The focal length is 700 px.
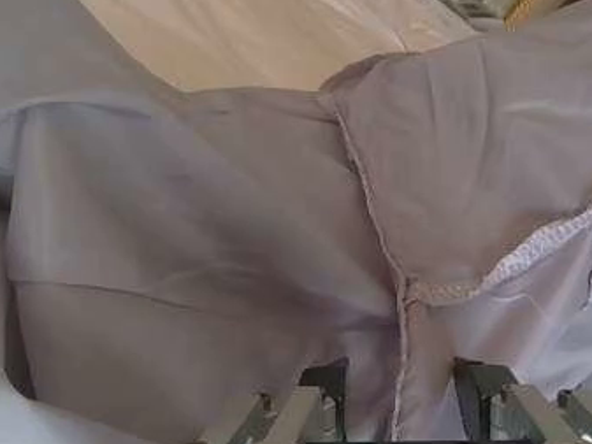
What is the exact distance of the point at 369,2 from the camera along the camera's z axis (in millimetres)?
1469

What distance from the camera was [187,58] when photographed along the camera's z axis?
0.607 metres

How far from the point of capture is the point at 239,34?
746mm

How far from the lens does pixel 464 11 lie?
2.374 meters

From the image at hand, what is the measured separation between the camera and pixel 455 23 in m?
1.644

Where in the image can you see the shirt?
(239, 214)

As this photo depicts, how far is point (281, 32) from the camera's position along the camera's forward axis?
0.835m
